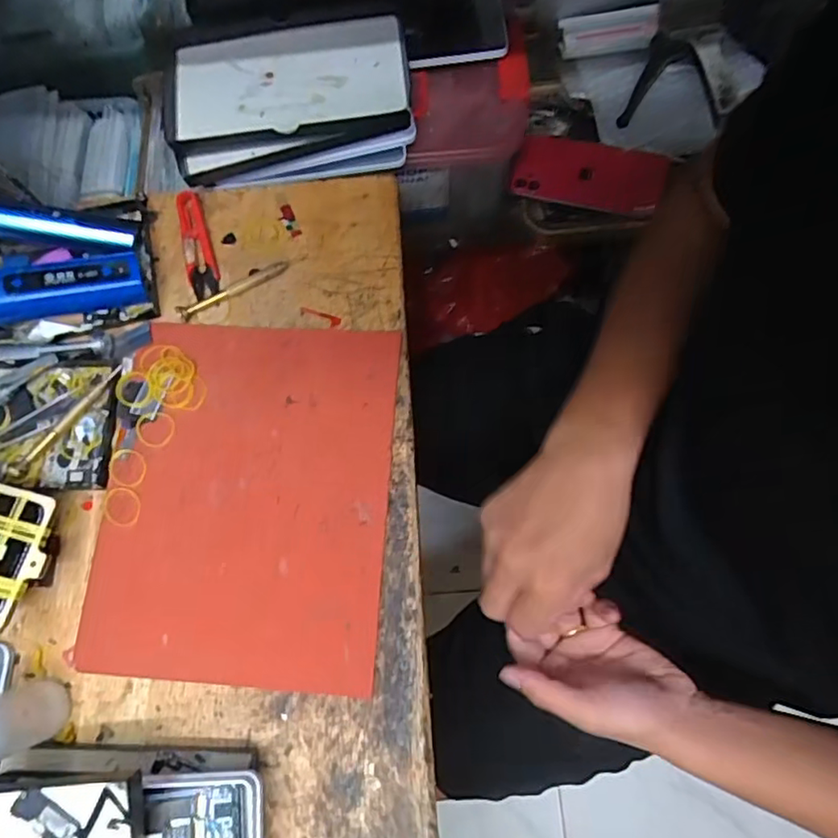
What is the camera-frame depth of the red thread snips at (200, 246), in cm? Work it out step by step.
Edges: (187, 190), (208, 298)
Real span across the line of sight ≈ 8.9 cm
Apparent span = sqrt((208 - 187)^2 + (298 - 190)^2) = 110 px
Focal length ≈ 590 px
Depth = focal length * real span / apparent span = 590 * 8.9 / 110 = 47.7 cm
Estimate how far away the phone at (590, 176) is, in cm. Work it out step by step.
Edges: (515, 162), (663, 189)
Real span across the line of sight ≈ 15.3 cm
Apparent span = sqrt((663 - 515)^2 + (189 - 162)^2) = 150 px
Depth = focal length * real span / apparent span = 590 * 15.3 / 150 = 60.2 cm
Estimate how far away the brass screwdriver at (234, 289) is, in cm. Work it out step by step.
Edges: (179, 317), (288, 263)
Real span across the line of sight ≈ 9.7 cm
Apparent span = sqrt((288 - 179)^2 + (317 - 263)^2) = 122 px
Depth = focal length * real span / apparent span = 590 * 9.7 / 122 = 46.9 cm
